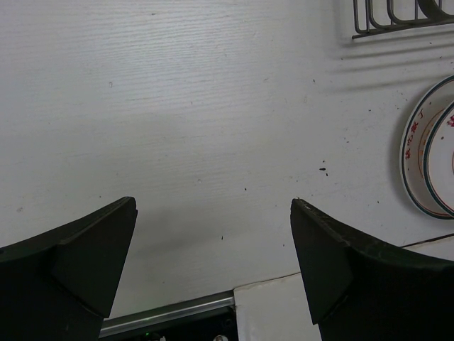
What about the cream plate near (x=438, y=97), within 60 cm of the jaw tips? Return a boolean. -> true
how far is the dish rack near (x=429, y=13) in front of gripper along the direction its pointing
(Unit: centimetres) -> 25.8
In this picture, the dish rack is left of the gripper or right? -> right
